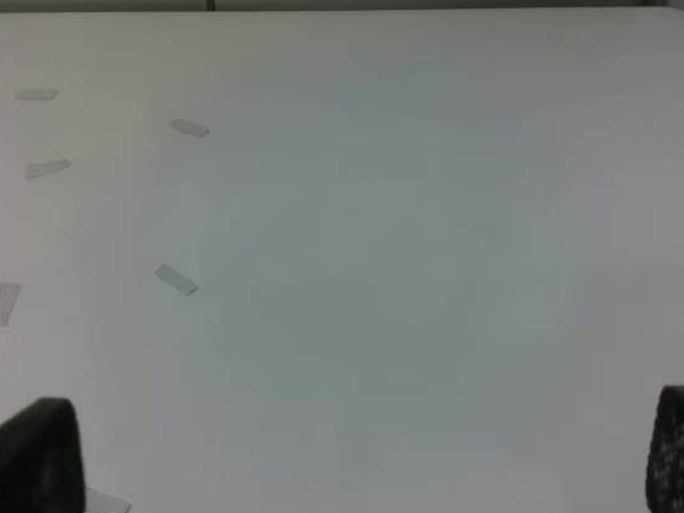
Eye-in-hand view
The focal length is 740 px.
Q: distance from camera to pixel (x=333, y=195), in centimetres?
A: That's 50.8 centimetres.
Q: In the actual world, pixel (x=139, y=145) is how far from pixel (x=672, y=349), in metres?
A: roughly 0.381 metres
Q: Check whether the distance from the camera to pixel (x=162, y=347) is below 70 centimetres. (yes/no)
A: Yes.
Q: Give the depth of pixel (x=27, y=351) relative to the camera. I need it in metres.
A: 0.419 metres or so.
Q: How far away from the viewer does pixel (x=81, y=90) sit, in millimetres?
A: Estimated at 591 millimetres.
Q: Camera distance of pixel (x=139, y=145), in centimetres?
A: Somewhere near 54.6 centimetres.
